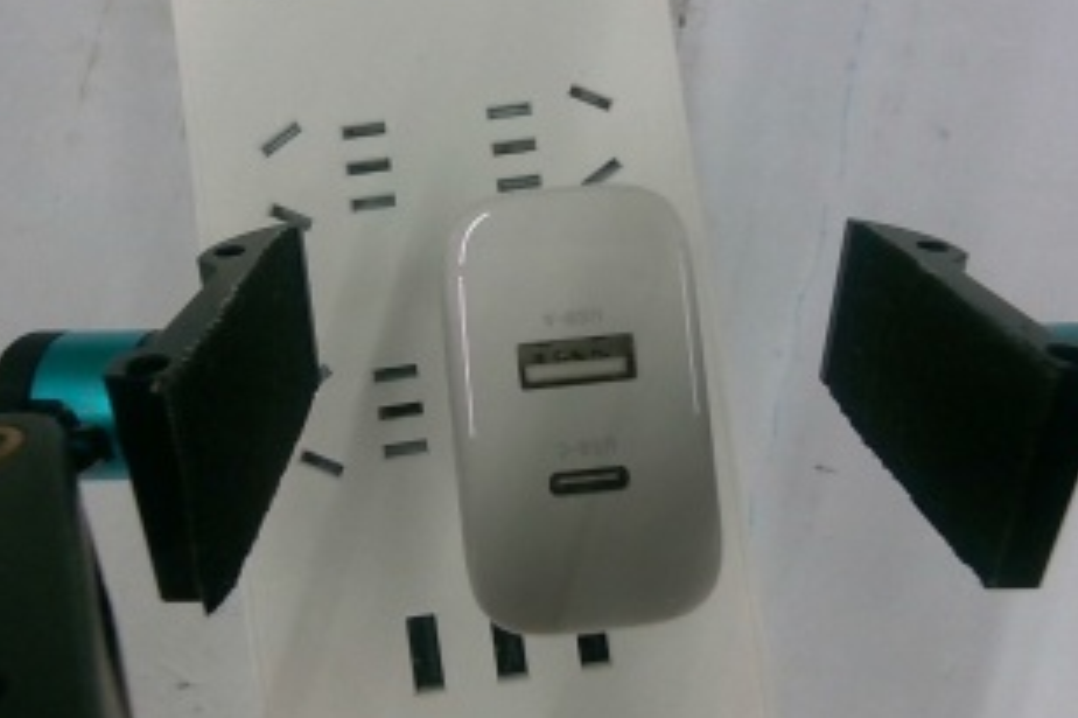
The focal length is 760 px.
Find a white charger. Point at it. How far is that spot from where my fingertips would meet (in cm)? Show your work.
Where the fingertips would meet: pixel (570, 358), depth: about 11.2 cm
White charger: pixel (568, 295), depth: about 9.9 cm
Ahead = object depth - fingertip depth = 9.9 - 11.2 = -1.3 cm
Right of the fingertips: about -0.1 cm
Down from the fingertips: about -0.9 cm
Total distance = sqrt(ahead^2 + right^2 + down^2) = sqrt((-1.3)^2 + (-0.1)^2 + (-0.9)^2) = 1.6 cm
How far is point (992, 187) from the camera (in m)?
0.163
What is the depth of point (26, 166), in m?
0.159
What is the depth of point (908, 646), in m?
0.158
